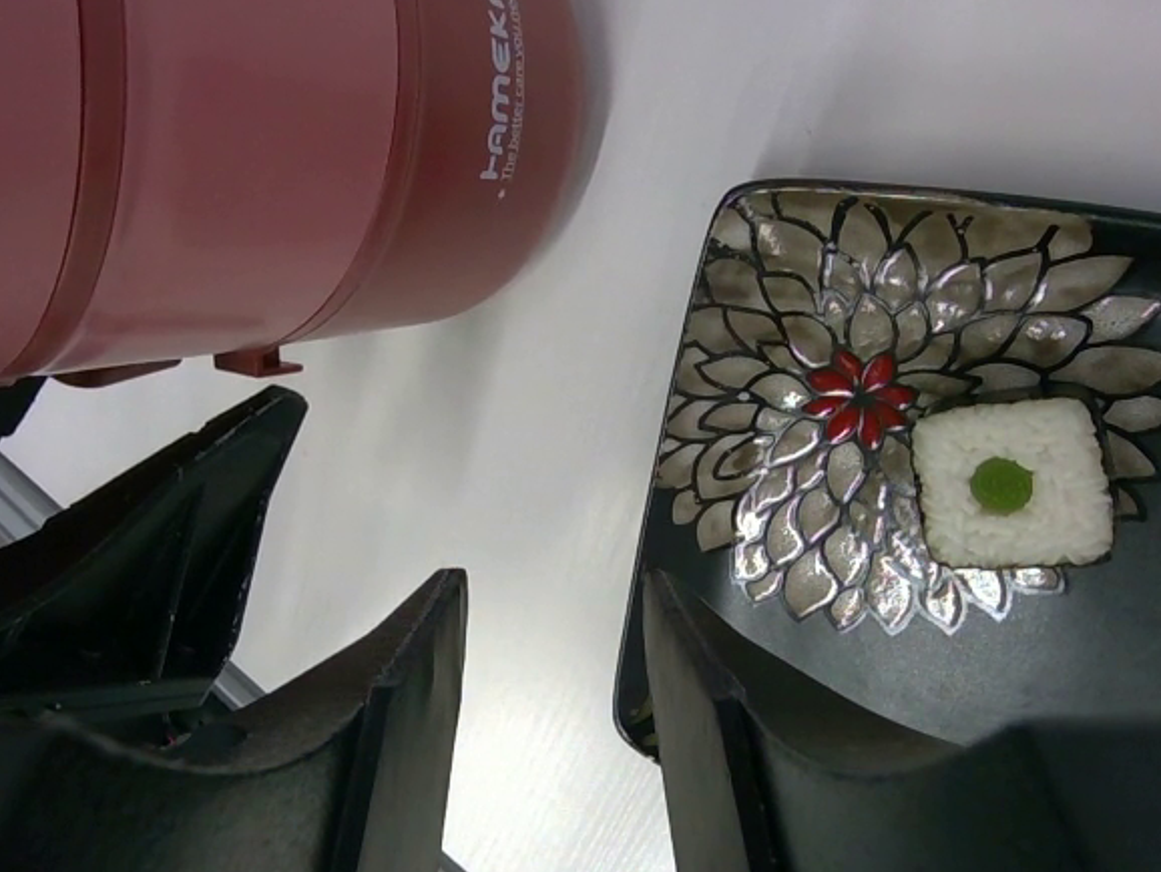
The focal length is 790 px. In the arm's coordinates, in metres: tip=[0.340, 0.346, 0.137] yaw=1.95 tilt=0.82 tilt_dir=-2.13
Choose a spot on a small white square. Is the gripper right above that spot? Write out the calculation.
Small white square: pixel (1047, 437)
Going straight down, the gripper lands at: (752, 474)
Gap right in the image ≈ 0.076 m
Gap up in the image ≈ 0.023 m
Image right, in the arm's axes = (cos(yaw), sin(yaw)) = (cos(1.95), sin(1.95)) = (-0.370, 0.929)
Image up, in the arm's axes = (-sin(yaw), cos(yaw)) = (-0.929, -0.370)
Move = gap right × image right + gap up × image up = 0.076 × (-0.370, 0.929) + 0.023 × (-0.929, -0.370) = (-0.049, 0.062) m
Goal = tip + move = (0.340, 0.346) + (-0.049, 0.062) = (0.291, 0.408) m
Distance to move = √((-0.049)² + 0.062²) = 0.079 m
Lined up (within 0.02 m)? 0.079 ≥ 0.02, so no
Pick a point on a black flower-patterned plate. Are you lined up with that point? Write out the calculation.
Black flower-patterned plate: pixel (856, 306)
Going straight down, the gripper lands at: (752, 474)
Gap right in the image ≈ 0.028 m
Gap up in the image ≈ 0.051 m
Image right, in the arm's axes = (cos(yaw), sin(yaw)) = (cos(1.95), sin(1.95)) = (-0.370, 0.929)
Image up, in the arm's axes = (-sin(yaw), cos(yaw)) = (-0.929, -0.370)
Move = gap right × image right + gap up × image up = 0.028 × (-0.370, 0.929) + 0.051 × (-0.929, -0.370) = (-0.058, 0.007) m
Goal = tip + move = (0.340, 0.346) + (-0.058, 0.007) = (0.282, 0.353) m
Distance to move = √((-0.058)² + 0.007²) = 0.058 m
Lined up (within 0.02 m)? 0.058 ≥ 0.02, so no
